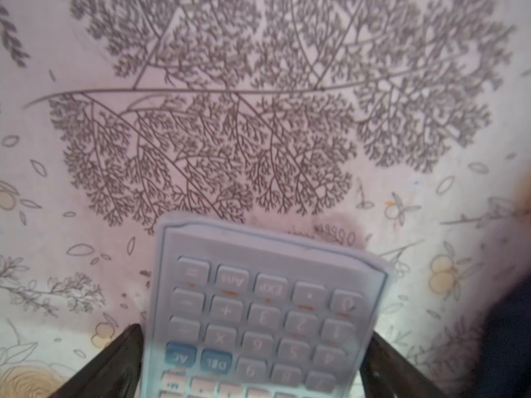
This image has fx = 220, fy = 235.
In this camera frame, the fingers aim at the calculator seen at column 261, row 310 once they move up.
